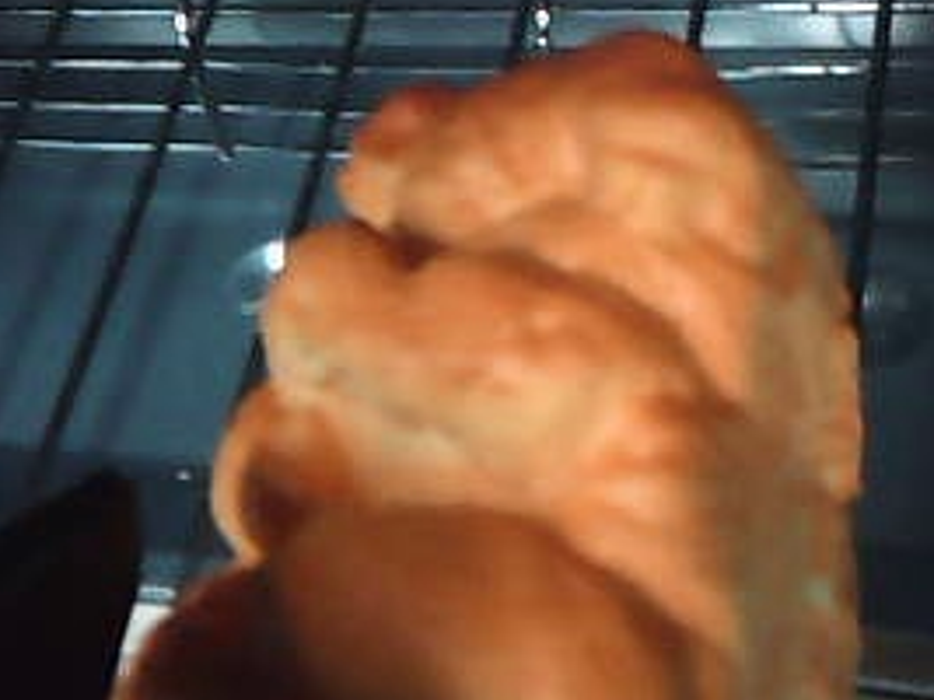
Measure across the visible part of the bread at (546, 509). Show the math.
Actual size ≈ 4.5 cm
Opposite edges: (215, 509), (848, 509)
Size in the image = 848 − 215 = 633 px
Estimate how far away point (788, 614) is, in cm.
10.7
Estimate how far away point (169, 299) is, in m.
0.265
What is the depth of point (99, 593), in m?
0.115
